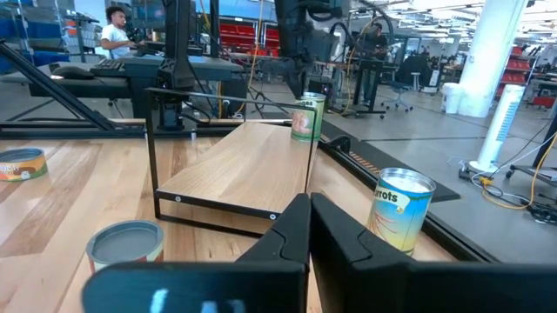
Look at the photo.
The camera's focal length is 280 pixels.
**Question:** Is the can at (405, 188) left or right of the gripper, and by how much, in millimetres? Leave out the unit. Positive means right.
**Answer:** +134

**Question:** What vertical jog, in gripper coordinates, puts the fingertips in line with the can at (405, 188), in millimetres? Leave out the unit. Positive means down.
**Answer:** +95

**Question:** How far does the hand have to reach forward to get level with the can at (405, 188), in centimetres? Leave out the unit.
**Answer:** 20.3

